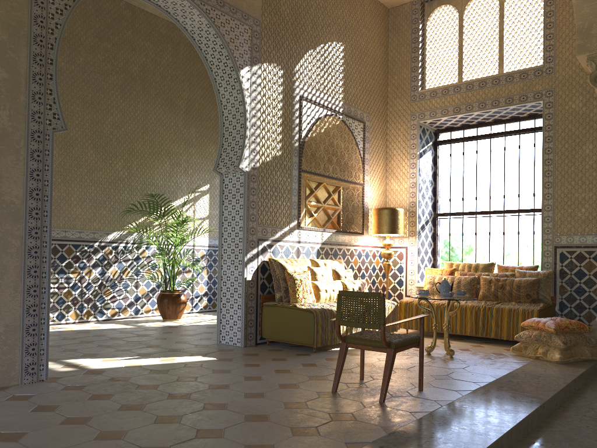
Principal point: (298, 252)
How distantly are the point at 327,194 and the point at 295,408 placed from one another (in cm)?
690

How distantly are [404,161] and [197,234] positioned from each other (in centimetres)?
555

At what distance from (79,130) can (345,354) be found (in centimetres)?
909

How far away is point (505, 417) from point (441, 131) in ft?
30.8

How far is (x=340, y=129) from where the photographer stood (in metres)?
11.4

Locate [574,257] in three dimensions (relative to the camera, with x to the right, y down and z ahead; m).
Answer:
(5.52, 0.09, 10.33)

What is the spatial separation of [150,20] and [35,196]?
905 centimetres

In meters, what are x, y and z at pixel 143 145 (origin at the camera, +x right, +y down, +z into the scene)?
(-4.03, -2.78, 13.38)

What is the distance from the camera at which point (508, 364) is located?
7953mm

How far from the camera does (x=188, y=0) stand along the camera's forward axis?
8131mm

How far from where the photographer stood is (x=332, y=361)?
7997 mm

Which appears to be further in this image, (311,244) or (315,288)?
(311,244)

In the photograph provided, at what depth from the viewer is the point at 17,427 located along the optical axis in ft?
15.3

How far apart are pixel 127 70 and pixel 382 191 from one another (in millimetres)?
7115

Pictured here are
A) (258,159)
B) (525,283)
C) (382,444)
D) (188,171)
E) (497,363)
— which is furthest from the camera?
(188,171)

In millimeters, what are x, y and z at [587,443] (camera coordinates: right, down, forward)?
(2821, 1858, 5030)

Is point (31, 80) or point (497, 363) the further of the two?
point (497, 363)

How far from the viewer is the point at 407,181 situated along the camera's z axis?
1267 cm

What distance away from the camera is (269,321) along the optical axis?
30.2 feet

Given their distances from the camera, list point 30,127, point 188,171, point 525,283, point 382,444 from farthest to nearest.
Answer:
point 188,171
point 525,283
point 30,127
point 382,444

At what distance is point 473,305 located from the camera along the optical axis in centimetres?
1026

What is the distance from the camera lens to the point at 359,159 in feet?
39.5

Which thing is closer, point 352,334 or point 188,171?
point 352,334
